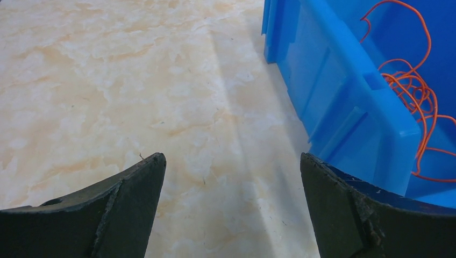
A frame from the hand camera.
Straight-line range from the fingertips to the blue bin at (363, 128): 7.8 centimetres.
